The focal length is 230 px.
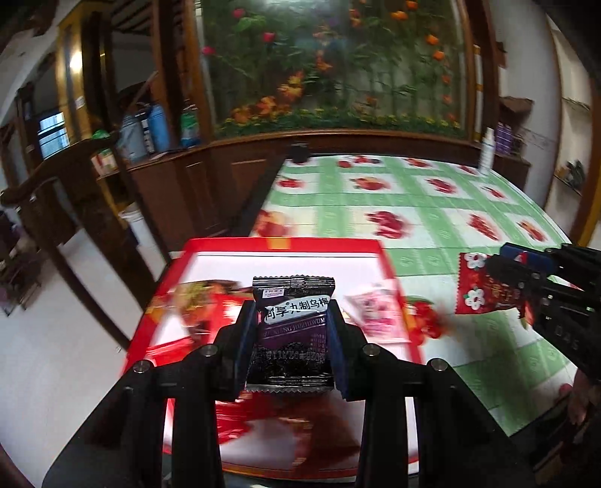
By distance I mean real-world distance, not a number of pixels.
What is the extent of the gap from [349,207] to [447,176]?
392 millimetres

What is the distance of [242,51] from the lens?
1007mm

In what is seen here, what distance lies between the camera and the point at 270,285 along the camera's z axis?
11.9 centimetres

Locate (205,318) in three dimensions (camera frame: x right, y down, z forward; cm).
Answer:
(-7.1, 6.2, 18.2)

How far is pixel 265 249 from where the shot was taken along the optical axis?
0.308 meters

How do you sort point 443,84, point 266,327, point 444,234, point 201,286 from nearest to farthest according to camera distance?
point 266,327, point 201,286, point 444,234, point 443,84

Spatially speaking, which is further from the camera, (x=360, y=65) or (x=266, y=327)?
(x=360, y=65)

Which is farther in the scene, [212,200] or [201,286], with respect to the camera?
[212,200]

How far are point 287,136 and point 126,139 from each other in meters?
1.097

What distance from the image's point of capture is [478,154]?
43.71 inches

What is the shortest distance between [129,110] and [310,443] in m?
2.177

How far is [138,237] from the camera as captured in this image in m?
1.729

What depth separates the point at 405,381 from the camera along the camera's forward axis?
0.061 metres

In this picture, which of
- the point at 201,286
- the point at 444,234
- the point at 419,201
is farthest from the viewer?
the point at 419,201

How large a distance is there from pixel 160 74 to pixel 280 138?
37.09 inches

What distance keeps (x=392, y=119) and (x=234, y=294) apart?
1.486 metres

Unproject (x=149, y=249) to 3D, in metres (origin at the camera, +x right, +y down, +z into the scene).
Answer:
(-1.196, 0.030, 1.735)

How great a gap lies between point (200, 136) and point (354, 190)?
1.232m

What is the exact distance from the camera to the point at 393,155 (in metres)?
0.701

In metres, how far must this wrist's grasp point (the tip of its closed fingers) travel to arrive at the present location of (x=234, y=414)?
0.107

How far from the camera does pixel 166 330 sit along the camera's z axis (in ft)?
0.710

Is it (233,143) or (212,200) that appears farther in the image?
(212,200)

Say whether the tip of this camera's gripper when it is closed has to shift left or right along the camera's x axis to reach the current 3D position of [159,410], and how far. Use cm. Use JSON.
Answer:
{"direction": "left", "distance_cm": 4.3}

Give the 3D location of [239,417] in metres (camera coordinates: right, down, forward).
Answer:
(-0.039, 0.135, 0.142)

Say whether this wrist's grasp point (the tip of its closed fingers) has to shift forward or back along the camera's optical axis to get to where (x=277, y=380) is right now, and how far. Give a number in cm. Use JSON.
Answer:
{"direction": "back", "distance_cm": 3.8}

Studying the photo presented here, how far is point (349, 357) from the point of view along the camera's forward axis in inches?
2.89

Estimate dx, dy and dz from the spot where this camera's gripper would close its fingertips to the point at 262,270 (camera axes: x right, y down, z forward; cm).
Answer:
(-3.3, -0.5, 16.0)
